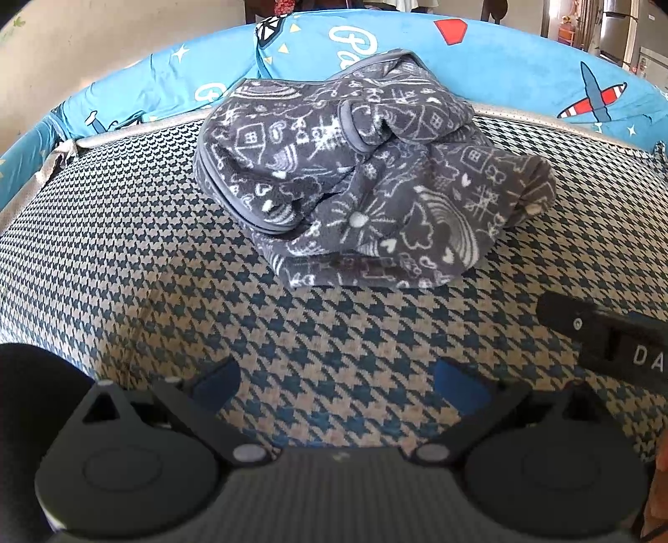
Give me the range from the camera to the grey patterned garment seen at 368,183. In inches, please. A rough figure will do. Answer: 9
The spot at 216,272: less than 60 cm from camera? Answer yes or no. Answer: yes
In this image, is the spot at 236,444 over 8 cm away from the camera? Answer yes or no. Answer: no
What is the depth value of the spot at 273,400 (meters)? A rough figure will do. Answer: 0.20
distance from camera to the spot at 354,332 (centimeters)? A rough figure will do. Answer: 22
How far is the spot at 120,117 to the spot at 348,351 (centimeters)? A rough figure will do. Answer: 77
